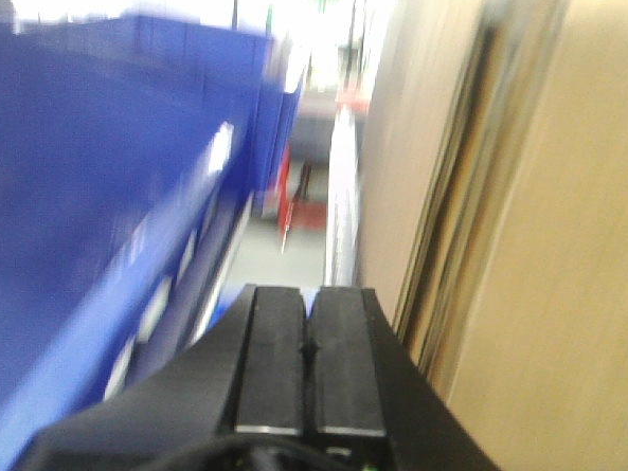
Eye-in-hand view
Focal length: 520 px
Question: Of the spot at pixel x=366, y=419 and the spot at pixel x=73, y=93, which one is farther from the camera?
Answer: I think the spot at pixel x=73, y=93.

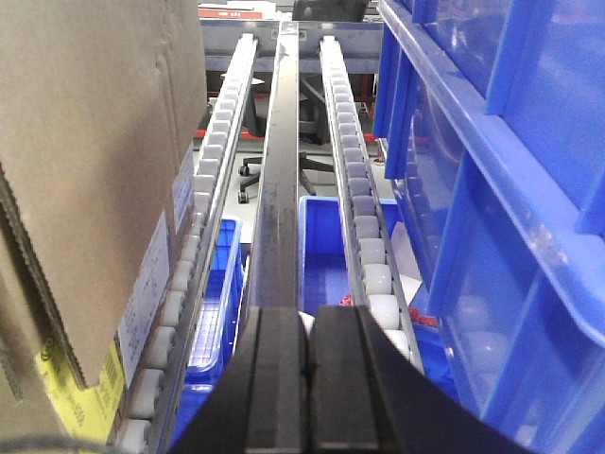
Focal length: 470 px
Question: Of the spot at pixel x=25, y=403 and the spot at pixel x=285, y=369, which one is farther from the camera?
Answer: I think the spot at pixel x=25, y=403.

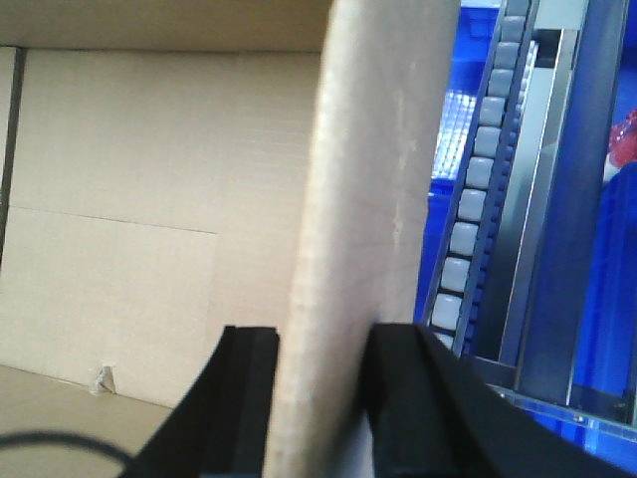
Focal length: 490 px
Question: Of the spot at pixel x=468, y=212 and the spot at pixel x=341, y=342, which one is farther from the camera?
Answer: I think the spot at pixel x=468, y=212.

